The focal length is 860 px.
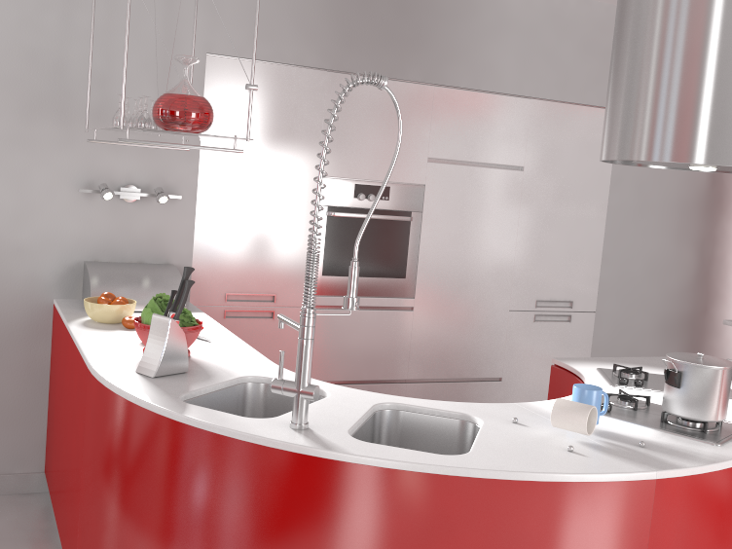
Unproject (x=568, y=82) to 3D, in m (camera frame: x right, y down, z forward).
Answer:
(1.12, -1.06, 4.77)

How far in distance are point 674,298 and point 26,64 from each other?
387 centimetres

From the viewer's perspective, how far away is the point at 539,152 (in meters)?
4.75

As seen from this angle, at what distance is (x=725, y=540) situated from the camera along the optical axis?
2.34m

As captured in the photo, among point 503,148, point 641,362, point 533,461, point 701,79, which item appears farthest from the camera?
point 503,148

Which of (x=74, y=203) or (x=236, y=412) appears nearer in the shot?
(x=236, y=412)

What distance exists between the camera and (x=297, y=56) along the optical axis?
4099 millimetres

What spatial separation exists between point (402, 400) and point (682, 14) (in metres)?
1.40

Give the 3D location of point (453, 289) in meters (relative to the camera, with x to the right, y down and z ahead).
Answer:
(0.47, 0.08, 4.64)

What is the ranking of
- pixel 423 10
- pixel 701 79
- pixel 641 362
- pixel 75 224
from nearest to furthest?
pixel 701 79, pixel 641 362, pixel 75 224, pixel 423 10

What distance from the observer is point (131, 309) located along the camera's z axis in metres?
3.35

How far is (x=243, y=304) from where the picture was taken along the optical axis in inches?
164

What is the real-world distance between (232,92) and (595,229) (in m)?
2.26

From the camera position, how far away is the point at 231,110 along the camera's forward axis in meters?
4.00

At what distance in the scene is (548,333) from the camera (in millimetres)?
4952

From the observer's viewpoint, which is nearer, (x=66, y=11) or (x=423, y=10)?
(x=66, y=11)

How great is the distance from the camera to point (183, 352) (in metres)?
2.66

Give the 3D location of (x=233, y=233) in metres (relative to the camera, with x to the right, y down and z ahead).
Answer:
(-0.63, -0.20, 4.09)

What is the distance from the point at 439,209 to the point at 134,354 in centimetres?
213

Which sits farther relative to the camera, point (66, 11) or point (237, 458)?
point (66, 11)

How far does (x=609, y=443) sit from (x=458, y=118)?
99.1 inches

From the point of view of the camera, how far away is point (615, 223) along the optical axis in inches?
199

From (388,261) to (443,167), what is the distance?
569 millimetres
